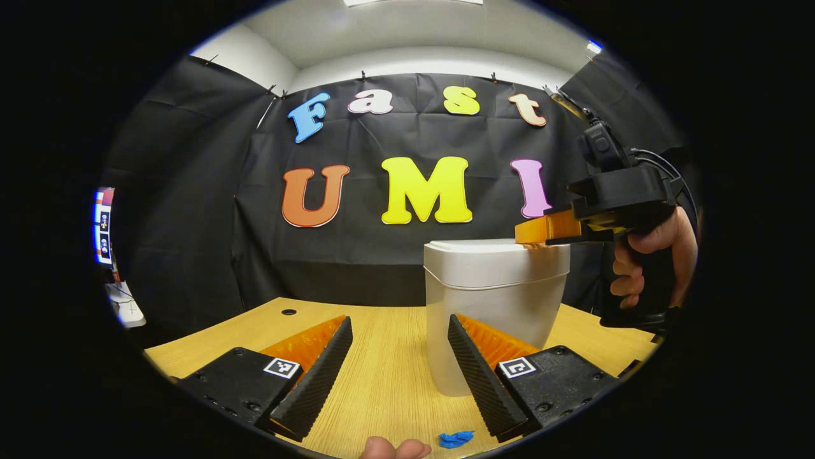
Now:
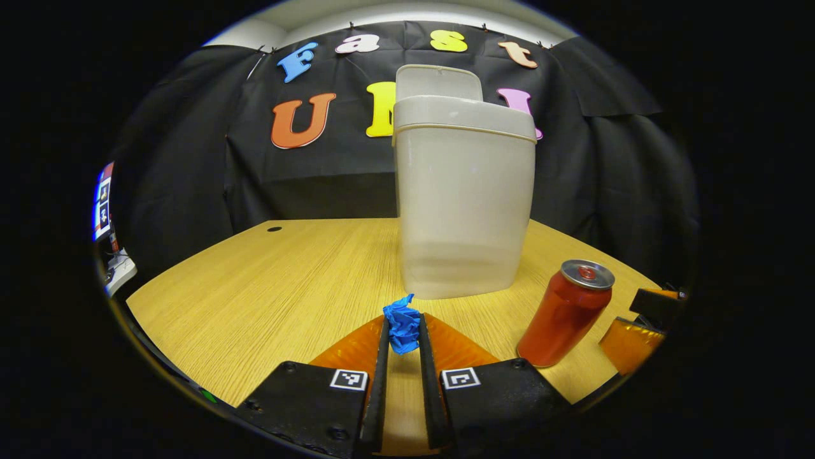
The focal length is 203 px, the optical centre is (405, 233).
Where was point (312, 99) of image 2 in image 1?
[324, 171]
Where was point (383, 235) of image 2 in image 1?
[406, 333]
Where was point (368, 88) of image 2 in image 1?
[383, 164]
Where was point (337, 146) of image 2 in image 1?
[352, 232]
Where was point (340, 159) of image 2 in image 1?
[356, 245]
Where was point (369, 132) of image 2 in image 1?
[385, 219]
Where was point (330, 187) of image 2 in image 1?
[346, 273]
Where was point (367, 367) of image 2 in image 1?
on the gripper
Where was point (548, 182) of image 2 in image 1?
hidden
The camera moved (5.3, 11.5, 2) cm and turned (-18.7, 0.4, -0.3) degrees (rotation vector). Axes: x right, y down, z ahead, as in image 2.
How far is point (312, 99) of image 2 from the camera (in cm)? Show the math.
Same point in image 1: (324, 171)
Lens distortion: too large to triangulate
Depth by eye ≈ 58.3 cm
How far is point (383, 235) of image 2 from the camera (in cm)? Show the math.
Same point in image 1: (406, 333)
Lens distortion: too large to triangulate
Depth by eye ≈ 51.7 cm
